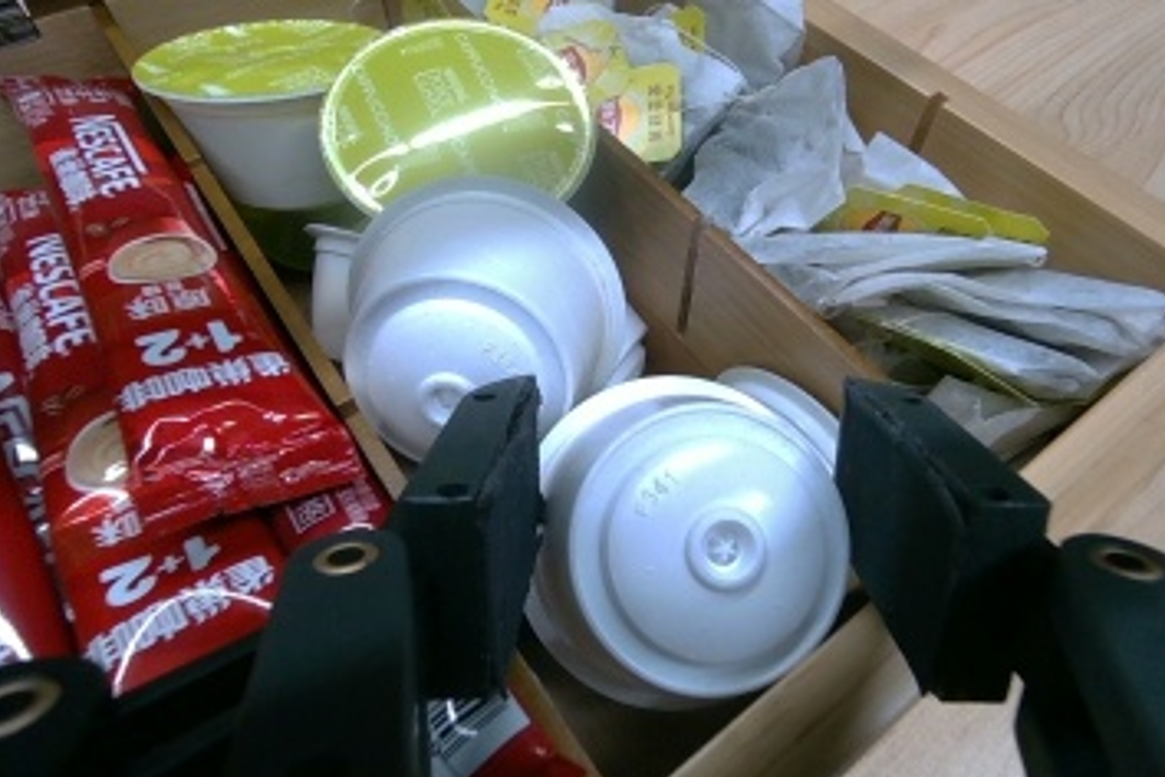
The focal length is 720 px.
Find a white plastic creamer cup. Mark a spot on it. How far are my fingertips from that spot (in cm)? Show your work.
Where the fingertips would meet: pixel (679, 443), depth ≈ 11.4 cm
White plastic creamer cup: pixel (692, 564), depth ≈ 8.0 cm
Ahead = object depth - fingertip depth = 8.0 - 11.4 = -3.4 cm
Right of the fingertips ≈ -0.1 cm
Down from the fingertips ≈ 1.1 cm
Total distance = √(ahead² + right² + down²) = √((-3.4)² + (-0.1)² + 1.1²) = 3.6 cm
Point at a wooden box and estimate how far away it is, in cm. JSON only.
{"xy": [781, 739], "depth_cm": 8.6}
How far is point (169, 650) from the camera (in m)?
0.084
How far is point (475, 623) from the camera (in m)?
0.067
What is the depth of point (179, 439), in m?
0.093
